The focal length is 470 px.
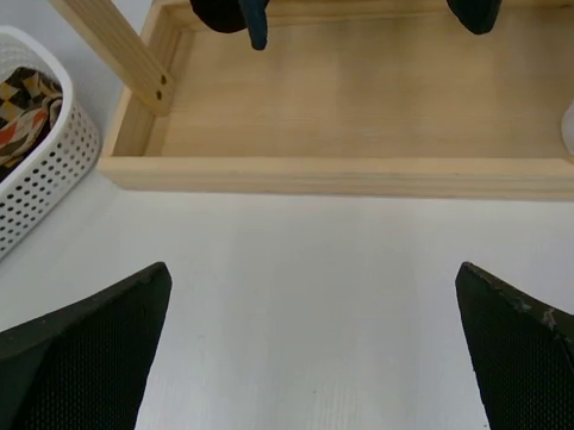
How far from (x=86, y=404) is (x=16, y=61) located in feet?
2.069

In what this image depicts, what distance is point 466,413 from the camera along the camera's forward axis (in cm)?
35.6

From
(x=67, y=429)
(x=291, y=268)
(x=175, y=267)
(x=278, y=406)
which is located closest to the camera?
(x=67, y=429)

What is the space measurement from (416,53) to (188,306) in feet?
1.161

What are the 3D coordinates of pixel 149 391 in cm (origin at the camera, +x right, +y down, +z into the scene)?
(-12.5, 16.1, 43.8)

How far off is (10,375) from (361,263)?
36.7 cm

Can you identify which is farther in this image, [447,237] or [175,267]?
[175,267]

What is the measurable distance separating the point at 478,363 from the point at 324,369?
28.7 cm

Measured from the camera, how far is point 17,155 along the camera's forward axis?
544 millimetres

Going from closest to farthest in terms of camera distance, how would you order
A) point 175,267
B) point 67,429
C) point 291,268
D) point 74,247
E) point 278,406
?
point 67,429 < point 278,406 < point 291,268 < point 175,267 < point 74,247

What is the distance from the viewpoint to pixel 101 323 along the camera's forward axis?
0.108 meters

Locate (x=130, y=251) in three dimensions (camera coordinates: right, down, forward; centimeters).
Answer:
(-16.3, 3.9, 50.3)

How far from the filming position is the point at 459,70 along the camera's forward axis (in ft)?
1.539

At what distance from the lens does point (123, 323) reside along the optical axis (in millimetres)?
119

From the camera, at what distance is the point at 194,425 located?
41.5 centimetres

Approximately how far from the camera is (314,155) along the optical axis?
0.480 metres

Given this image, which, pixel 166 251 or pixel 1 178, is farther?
pixel 1 178

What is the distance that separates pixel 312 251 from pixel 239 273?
74mm

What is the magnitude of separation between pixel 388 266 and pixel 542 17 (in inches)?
12.29

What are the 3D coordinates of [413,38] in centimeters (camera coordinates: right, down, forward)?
(13.9, -19.4, 50.0)

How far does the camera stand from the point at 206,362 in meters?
0.433

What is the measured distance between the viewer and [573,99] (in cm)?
42.3

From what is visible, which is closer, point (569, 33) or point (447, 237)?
point (447, 237)
